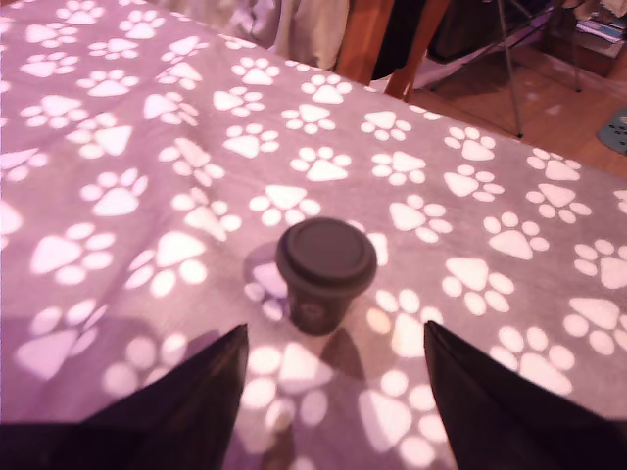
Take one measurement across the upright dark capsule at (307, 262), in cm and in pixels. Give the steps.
Real size: about 3.3 cm
Edge pixels: (279, 240), (354, 299)
Size in pixels = sqrt((354 - 279)^2 + (299 - 240)^2) = 95 px
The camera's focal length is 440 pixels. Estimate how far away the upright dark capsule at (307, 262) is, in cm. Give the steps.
Depth = focal length * real size / size in pixels = 440 * 3.3 / 95 = 15.3 cm
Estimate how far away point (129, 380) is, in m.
0.148
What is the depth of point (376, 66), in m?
0.464
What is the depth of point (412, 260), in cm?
20.6
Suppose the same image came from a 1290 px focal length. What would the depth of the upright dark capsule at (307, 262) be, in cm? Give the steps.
Depth = focal length * real size / size in pixels = 1290 * 3.3 / 95 = 44.8 cm
